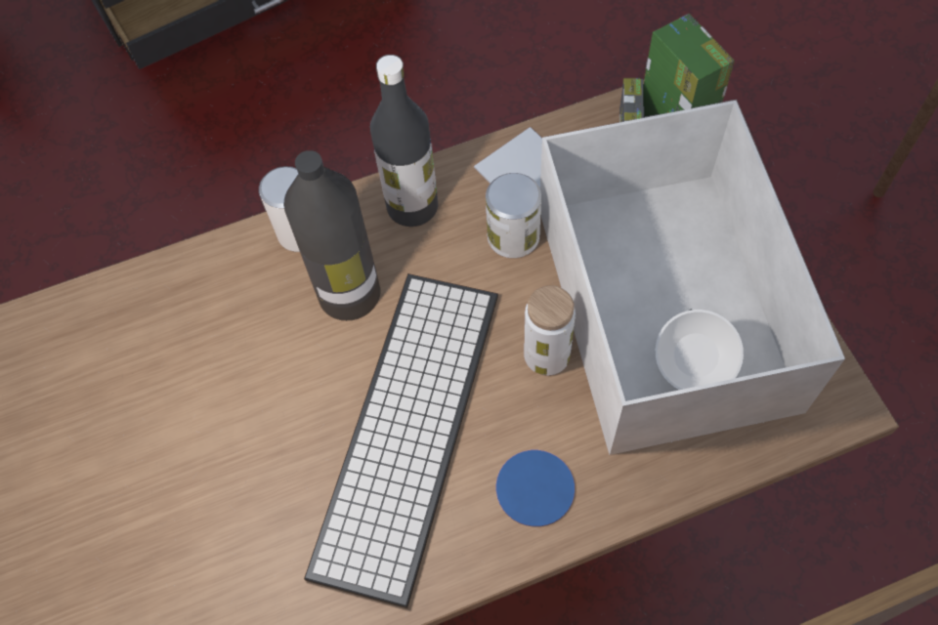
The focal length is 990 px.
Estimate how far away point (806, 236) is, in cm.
235.4
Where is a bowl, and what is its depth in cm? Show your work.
Position in the image: (699, 350)
Endpoints: (656, 356), (739, 338)
Apparent size = sqrt((739 - 656)**2 + (356 - 338)**2) = 85 px
Actual size ~ 10.6 cm
Depth = focal length * actual size / apparent size = 990 * 10.6 / 85 = 123.5 cm
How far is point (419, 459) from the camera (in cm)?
124.9
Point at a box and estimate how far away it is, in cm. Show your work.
Position in the image: (684, 69)
Endpoints: (676, 20), (692, 107)
Apparent size = sqrt((692 - 676)**2 + (107 - 20)**2) = 88 px
Actual size ~ 12.2 cm
Depth = focal length * actual size / apparent size = 990 * 12.2 / 88 = 137.2 cm
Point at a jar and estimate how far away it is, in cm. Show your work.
Position in the image: (548, 329)
Endpoints: (524, 327), (572, 332)
Apparent size = sqrt((572 - 524)**2 + (332 - 327)**2) = 48 px
Actual size ~ 5.8 cm
Depth = focal length * actual size / apparent size = 990 * 5.8 / 48 = 119.6 cm
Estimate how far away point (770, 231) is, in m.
1.26
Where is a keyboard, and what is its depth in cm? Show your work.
Position in the image: (403, 442)
Endpoints: (355, 594), (446, 282)
Apparent size = sqrt((446 - 355)**2 + (594 - 282)**2) = 325 px
Actual size ~ 42.9 cm
Depth = focal length * actual size / apparent size = 990 * 42.9 / 325 = 130.7 cm
